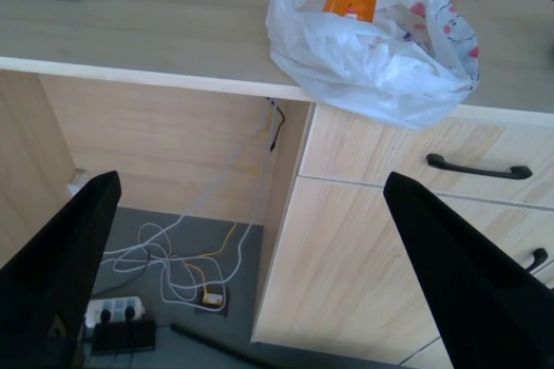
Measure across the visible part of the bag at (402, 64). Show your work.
Real size ≈ 23.6 cm
Opposite edges: (275, 64), (478, 64)
Apparent size = 478 - 275 = 203 px
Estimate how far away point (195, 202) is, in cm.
130.5
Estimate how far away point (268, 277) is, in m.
0.752
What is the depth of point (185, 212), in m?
1.360
